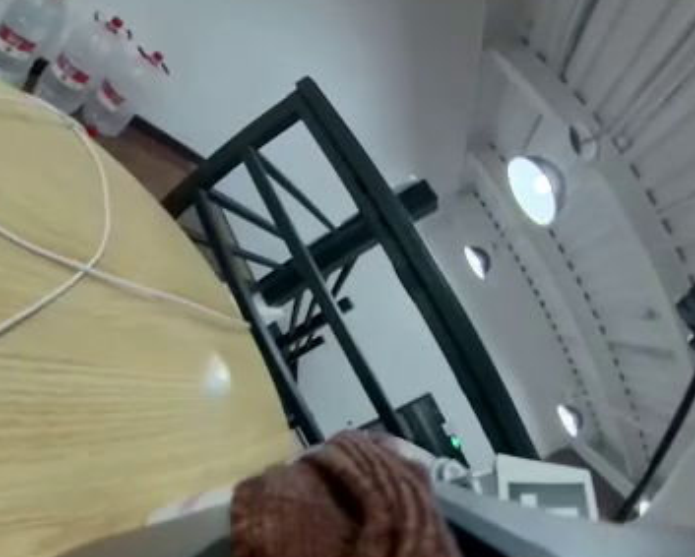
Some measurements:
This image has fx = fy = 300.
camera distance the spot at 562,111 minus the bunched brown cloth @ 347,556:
192.7 centimetres.
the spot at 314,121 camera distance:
63.0 centimetres.
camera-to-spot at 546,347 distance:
360.2 centimetres.
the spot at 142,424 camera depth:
16.1 centimetres.
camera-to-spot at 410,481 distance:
6.7 centimetres.
